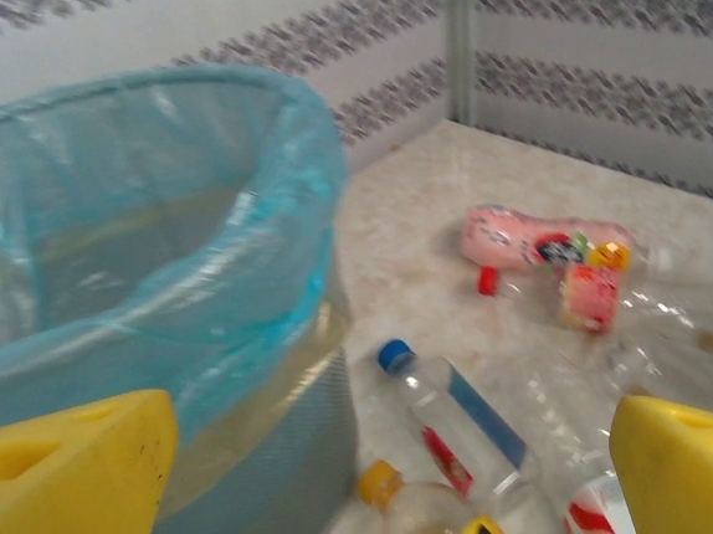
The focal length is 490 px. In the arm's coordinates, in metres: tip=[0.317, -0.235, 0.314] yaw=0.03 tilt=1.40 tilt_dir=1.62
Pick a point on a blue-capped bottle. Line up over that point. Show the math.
Blue-capped bottle: at (455, 416)
Where the gripper would land: below the image
Gap right in the image ≈ 0.023 m
Gap up in the image ≈ 0.171 m
Image right, in the arm's axes = (cos(yaw), sin(yaw)) = (cos(0.03), sin(0.03)) = (1.000, 0.030)
Image up, in the arm's axes = (-sin(yaw), cos(yaw)) = (-0.030, 1.000)
Move = gap right * image right + gap up * image up = 0.023 * (1.000, 0.030) + 0.171 * (-0.030, 1.000) = (0.018, 0.172) m
New position = tip + move = (0.317, -0.235) + (0.018, 0.172) = (0.335, -0.063) m
Length of the move = sqrt(0.018^2 + 0.172^2) = 0.173 m
Lined up before the move (within 0.02 m)? 0.173 >= 0.02, so no
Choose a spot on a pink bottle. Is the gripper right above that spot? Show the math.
Pink bottle: at (534, 236)
Where the gripper would land: below the image
Gap right in the image ≈ 0.124 m
Gap up in the image ≈ 0.359 m
Image right, in the arm's axes = (cos(yaw), sin(yaw)) = (cos(0.03), sin(0.03)) = (1.000, 0.030)
Image up, in the arm's axes = (-sin(yaw), cos(yaw)) = (-0.030, 1.000)
Move = gap right * image right + gap up * image up = 0.124 * (1.000, 0.030) + 0.359 * (-0.030, 1.000) = (0.113, 0.363) m
New position = tip + move = (0.317, -0.235) + (0.113, 0.363) = (0.430, 0.128) m
Length of the move = sqrt(0.113^2 + 0.363^2) = 0.380 m
Lined up (within 0.02 m)? 0.380 >= 0.02, so no
